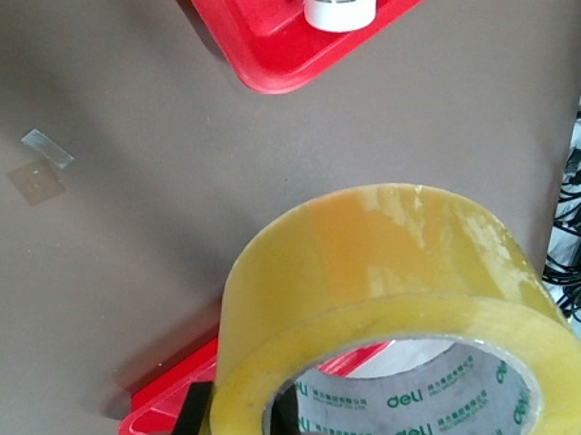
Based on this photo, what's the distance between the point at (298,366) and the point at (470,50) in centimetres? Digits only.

36.2

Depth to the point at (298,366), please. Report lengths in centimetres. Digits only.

12.5

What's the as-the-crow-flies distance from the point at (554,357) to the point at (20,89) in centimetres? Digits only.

26.5

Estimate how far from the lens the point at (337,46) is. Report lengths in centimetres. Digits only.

30.6

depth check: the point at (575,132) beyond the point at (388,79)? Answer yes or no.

yes

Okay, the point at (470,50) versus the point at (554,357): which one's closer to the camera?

point at (554,357)

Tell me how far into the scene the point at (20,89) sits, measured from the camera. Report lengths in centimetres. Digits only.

25.8

